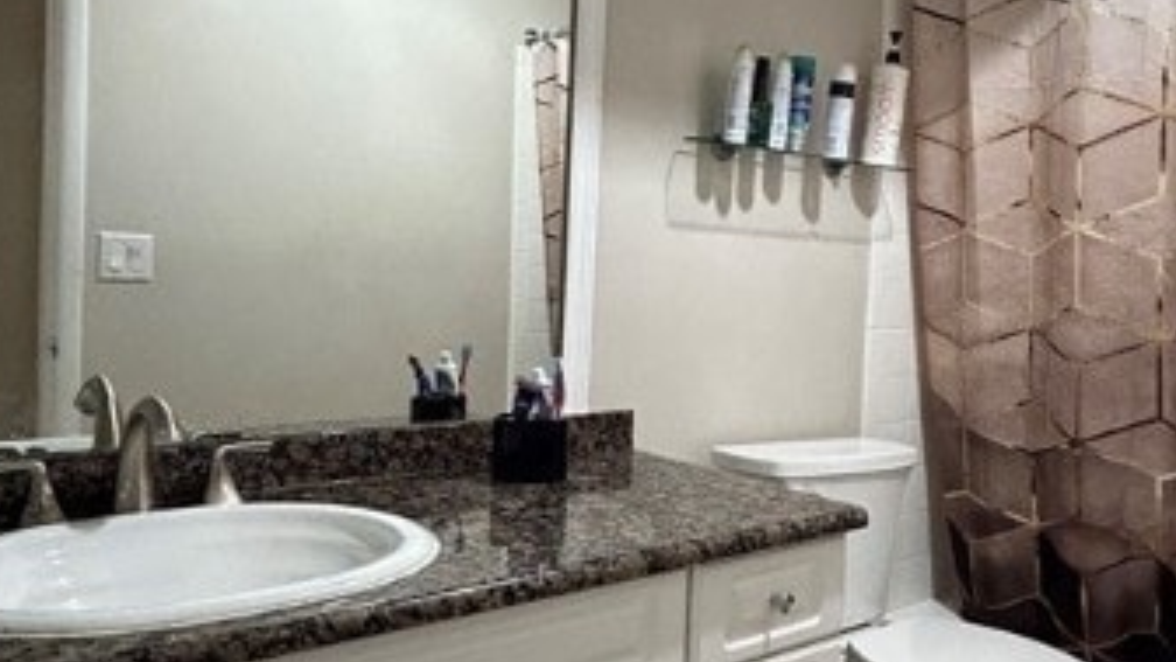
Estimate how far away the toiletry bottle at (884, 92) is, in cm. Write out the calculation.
Edges: (892, 29), (880, 171)
Real size ≈ 29.7 cm
Apparent size = √((892 − 880)² + (171 − 29)²) = 143 px
Focal length ≈ 980 px
Depth = focal length × real size ÷ apparent size = 980 × 29.7 ÷ 143 = 203.5 cm
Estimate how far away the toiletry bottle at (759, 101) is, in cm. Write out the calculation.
Edges: (764, 54), (757, 148)
Real size ≈ 18.1 cm
Apparent size = √((764 − 757)² + (148 − 54)²) = 94 px
Depth = focal length × real size ÷ apparent size = 980 × 18.1 ÷ 94 = 188.7 cm
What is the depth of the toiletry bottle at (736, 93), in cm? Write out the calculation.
Edges: (743, 47), (734, 152)
Real size ≈ 19.5 cm
Apparent size = √((743 − 734)² + (152 − 47)²) = 105 px
Depth = focal length × real size ÷ apparent size = 980 × 19.5 ÷ 105 = 182.0 cm
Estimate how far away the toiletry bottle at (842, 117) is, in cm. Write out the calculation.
Edges: (846, 64), (836, 171)
Real size ≈ 21.7 cm
Apparent size = √((846 − 836)² + (171 − 64)²) = 107 px
Depth = focal length × real size ÷ apparent size = 980 × 21.7 ÷ 107 = 198.7 cm
